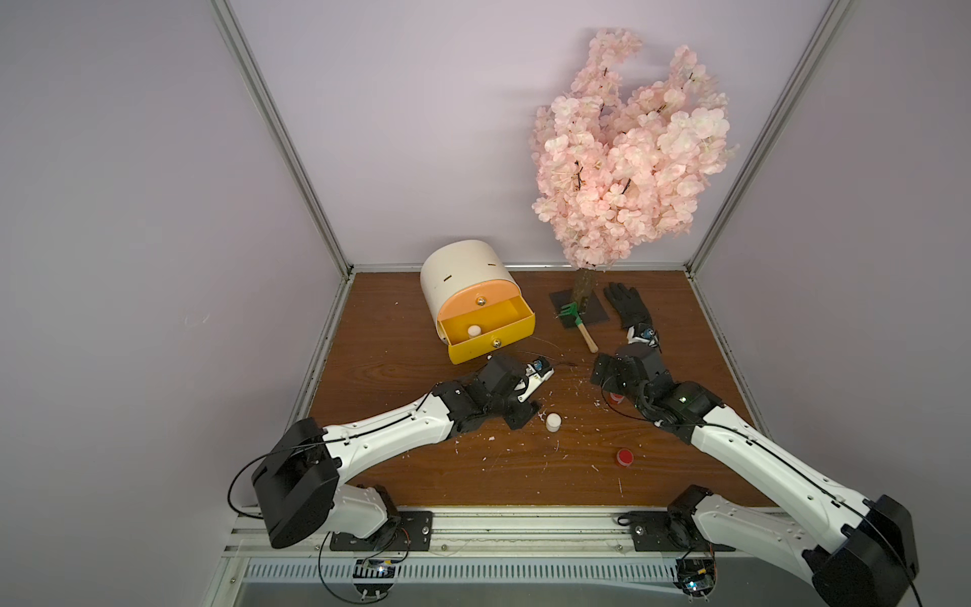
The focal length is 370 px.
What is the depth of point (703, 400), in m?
0.546
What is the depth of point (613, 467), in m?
0.830
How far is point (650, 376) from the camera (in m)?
0.584
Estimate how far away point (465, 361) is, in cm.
88.6
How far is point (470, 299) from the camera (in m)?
0.845
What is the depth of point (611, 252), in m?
0.833
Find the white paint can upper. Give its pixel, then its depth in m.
(554, 421), 0.866 m
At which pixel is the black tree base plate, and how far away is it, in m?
(592, 312), 1.105 m
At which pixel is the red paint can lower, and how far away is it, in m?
(625, 456), 0.814 m
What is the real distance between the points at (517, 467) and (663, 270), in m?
0.831
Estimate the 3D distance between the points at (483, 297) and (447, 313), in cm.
9.2
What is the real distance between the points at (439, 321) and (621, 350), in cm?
43.9
